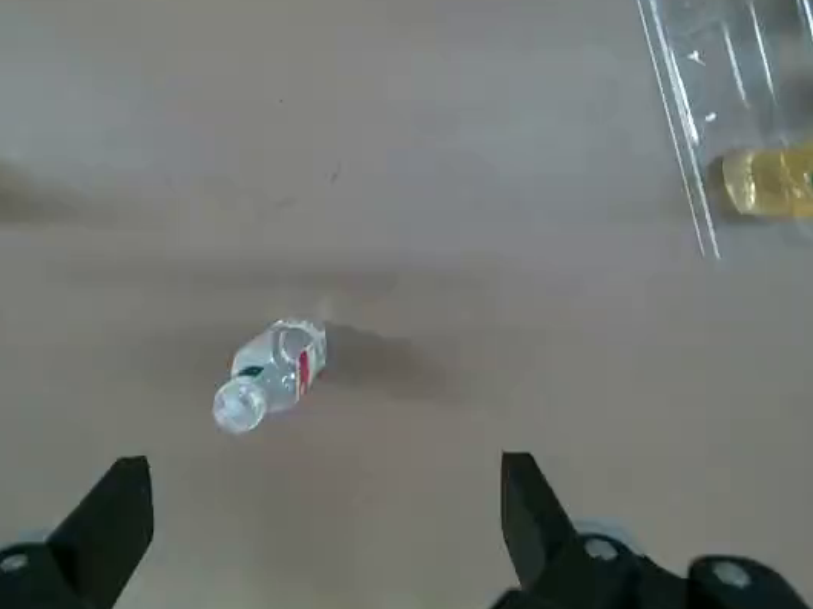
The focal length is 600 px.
gripper line-up move for the drink near column 803, row 181 (centimetres; use signs: + is right and up): +33.4, +7.2
the drink near column 803, row 181 range from camera (centimetres): 43.7
